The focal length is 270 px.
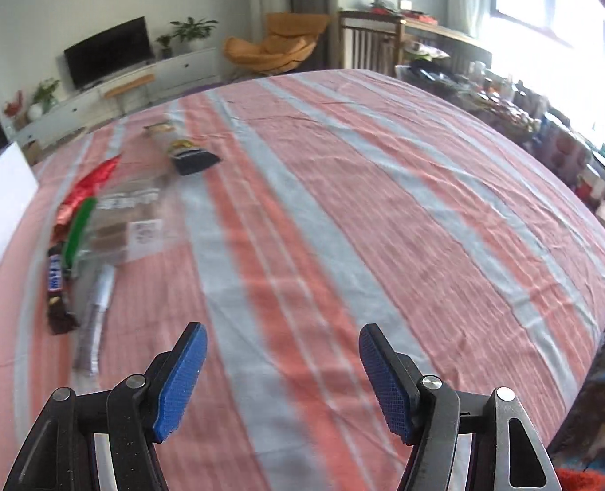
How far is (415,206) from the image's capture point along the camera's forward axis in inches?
8.81

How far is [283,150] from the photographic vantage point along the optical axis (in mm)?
287

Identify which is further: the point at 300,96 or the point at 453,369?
the point at 300,96

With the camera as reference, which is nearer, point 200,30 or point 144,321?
point 144,321

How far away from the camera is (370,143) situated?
11.78 inches

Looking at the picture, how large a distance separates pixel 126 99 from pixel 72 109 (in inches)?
23.25

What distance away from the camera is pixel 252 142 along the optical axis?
0.990 feet

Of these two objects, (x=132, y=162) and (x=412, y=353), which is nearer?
(x=412, y=353)

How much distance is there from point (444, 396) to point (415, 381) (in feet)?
0.037

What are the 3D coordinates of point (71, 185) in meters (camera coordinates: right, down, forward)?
(-0.318, -0.088, 0.273)

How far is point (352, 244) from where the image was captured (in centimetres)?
19.5

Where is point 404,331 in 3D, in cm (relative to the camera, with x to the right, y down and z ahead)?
(6.1, 5.0, 14.9)

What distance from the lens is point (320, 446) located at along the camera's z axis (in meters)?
0.107

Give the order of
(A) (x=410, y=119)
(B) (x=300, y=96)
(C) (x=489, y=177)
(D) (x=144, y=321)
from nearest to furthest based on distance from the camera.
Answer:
1. (D) (x=144, y=321)
2. (C) (x=489, y=177)
3. (A) (x=410, y=119)
4. (B) (x=300, y=96)

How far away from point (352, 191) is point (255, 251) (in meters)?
0.104

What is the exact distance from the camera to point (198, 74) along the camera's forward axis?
213.1cm

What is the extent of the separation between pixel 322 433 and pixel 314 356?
4.3cm

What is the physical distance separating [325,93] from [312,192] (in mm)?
305

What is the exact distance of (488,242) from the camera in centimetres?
19.6

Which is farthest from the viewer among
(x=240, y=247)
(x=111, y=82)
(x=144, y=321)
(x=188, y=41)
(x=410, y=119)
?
(x=188, y=41)

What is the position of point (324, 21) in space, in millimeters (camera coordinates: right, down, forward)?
(225, -1828, 1676)

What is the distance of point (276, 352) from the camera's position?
0.142 meters

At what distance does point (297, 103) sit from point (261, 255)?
1.023ft
